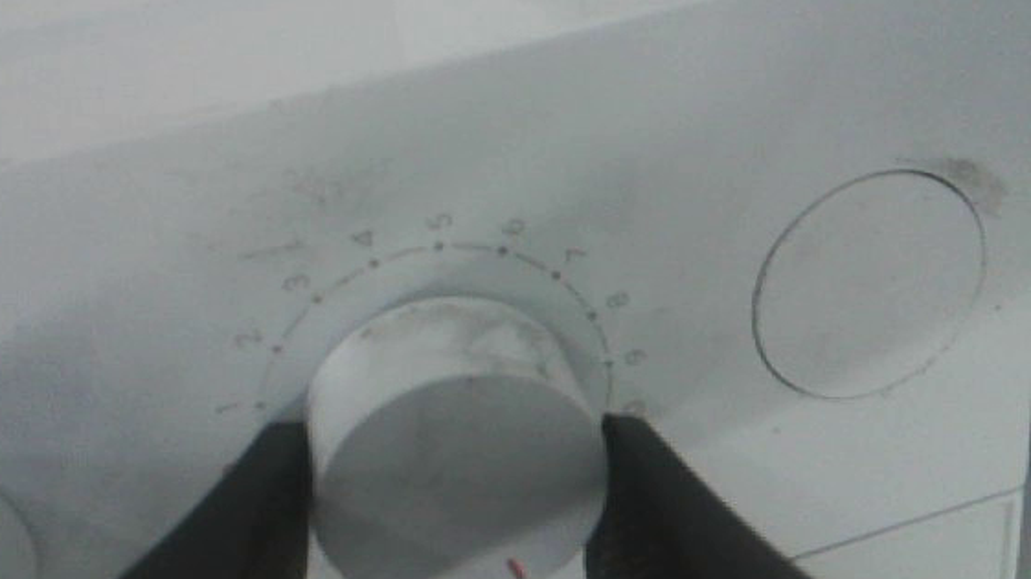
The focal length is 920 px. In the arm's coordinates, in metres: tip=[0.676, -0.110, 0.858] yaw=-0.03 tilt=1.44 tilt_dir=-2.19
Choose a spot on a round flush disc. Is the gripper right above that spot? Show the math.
Round flush disc: pixel (870, 282)
Going straight down, the gripper lands at: (445, 494)
Gap right in the picture ≈ -0.014 m, after correcting for the viewing angle (in raw pixels, the point is right of the landing spot)
Gap up in the picture ≈ -0.001 m
Picture right, in the arm's axes = (cos(yaw), sin(yaw)) = (cos(-0.03), sin(-0.03)) = (1.000, -0.030)
Picture up, in the arm's axes = (-sin(yaw), cos(yaw)) = (0.030, 1.000)
Move = gap right × picture right + gap up × picture up = -0.014 × (1.000, -0.030) + (-0.001) × (0.030, 1.000) = (-0.014, -0.001) m
New position = tip + move = (0.676, -0.110) + (-0.014, -0.001) = (0.662, -0.111) m
Distance to move = √((-0.014)² + (-0.001)²) = 0.014 m
Lined up (within 0.02 m)? 0.014 < 0.02, so yes
